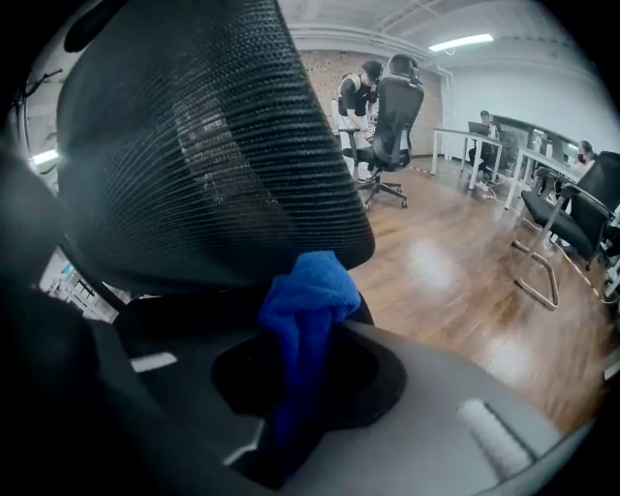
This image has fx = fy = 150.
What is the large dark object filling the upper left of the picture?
It is the mesh back of an office chair.
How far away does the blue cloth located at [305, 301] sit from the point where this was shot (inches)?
3.2 inches
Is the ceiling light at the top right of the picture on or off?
The ceiling light is on.
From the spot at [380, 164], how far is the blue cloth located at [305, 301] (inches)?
49.3 inches
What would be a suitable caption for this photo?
A fisheye view of an office with a wooden floor, chairs and people in the background.
